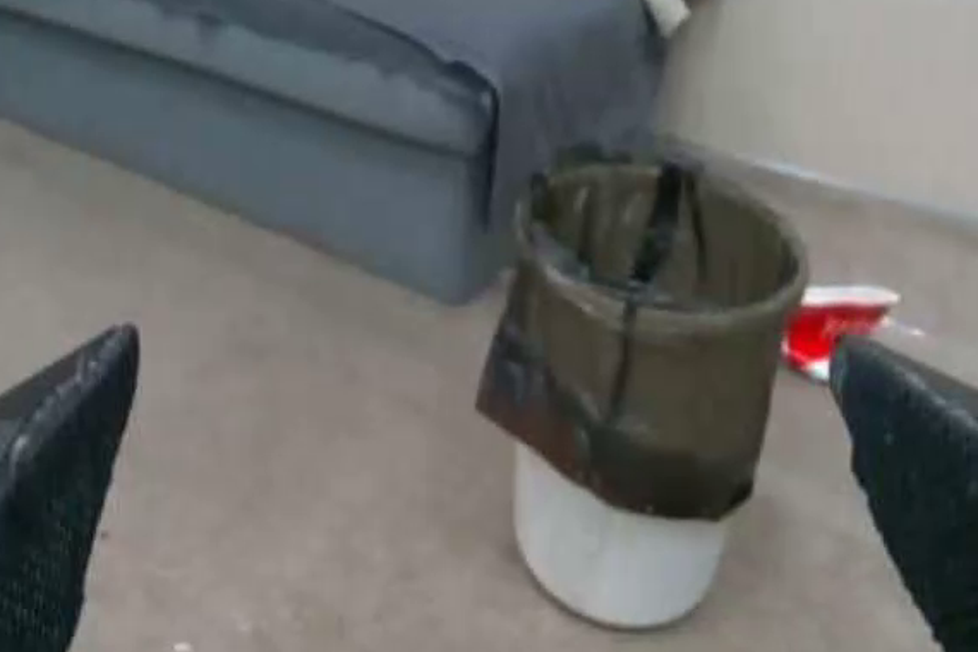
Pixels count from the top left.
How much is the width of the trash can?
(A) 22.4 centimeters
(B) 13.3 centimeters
(A)
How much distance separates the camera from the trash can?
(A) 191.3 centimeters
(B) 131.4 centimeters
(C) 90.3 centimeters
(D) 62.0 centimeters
(D)
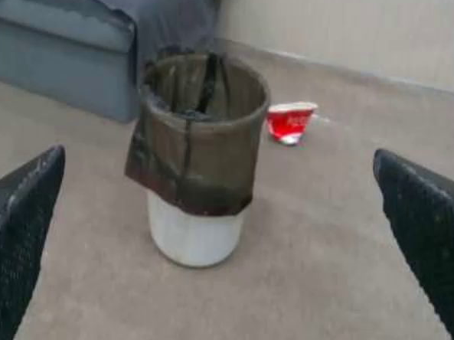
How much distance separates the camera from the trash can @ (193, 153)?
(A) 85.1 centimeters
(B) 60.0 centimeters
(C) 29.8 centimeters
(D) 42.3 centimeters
(B)
